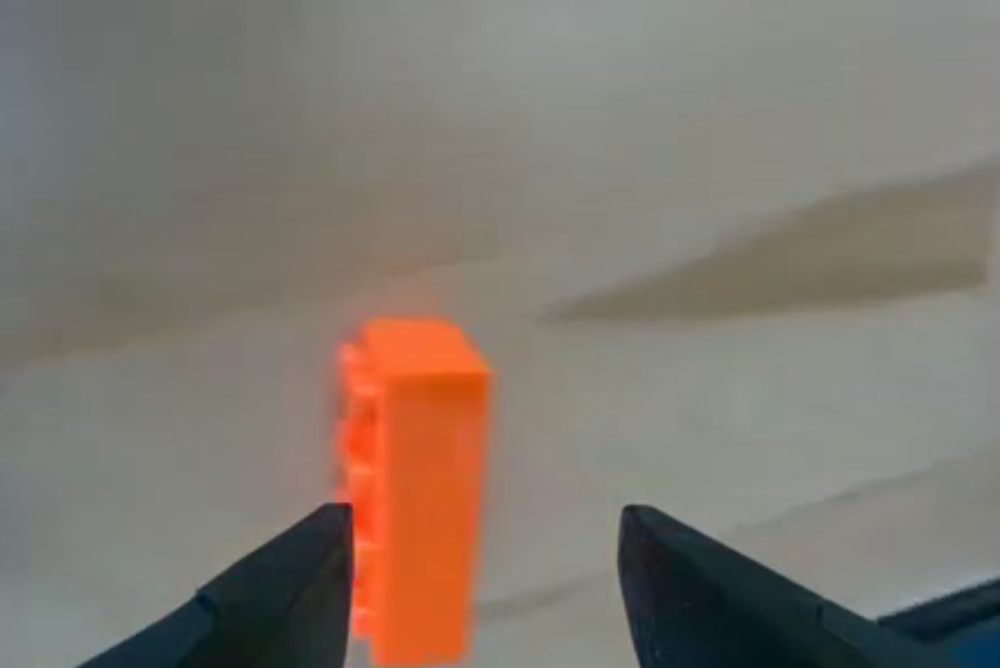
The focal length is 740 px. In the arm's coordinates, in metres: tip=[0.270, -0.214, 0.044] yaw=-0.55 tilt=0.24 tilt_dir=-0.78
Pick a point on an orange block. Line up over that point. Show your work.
Orange block: at (419, 481)
Spot straight below the gripper: (467, 489)
Error right in the image ≈ -0.007 m
Error up in the image ≈ 0.003 m
Image right, in the arm's axes = (cos(yaw), sin(yaw)) = (cos(-0.55), sin(-0.55)) = (0.853, -0.523)
Image up, in the arm's axes = (-sin(yaw), cos(yaw)) = (0.523, 0.853)
Move = error right · image right + error up · image up = -0.007 · (0.853, -0.523) + 0.003 · (0.523, 0.853) = (-0.004, 0.006) m
New position = tip + move = (0.270, -0.214) + (-0.004, 0.006) = (0.266, -0.208) m
Distance to move = √((-0.004)² + 0.006²) = 0.007 m
Lined up before the move (within 0.02 m)? 0.007 < 0.02, so yes
